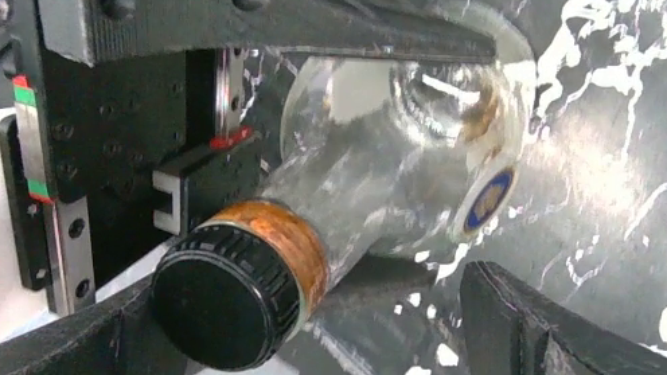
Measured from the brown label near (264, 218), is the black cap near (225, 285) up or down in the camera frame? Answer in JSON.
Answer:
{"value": "down"}
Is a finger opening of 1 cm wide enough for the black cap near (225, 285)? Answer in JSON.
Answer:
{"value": false}
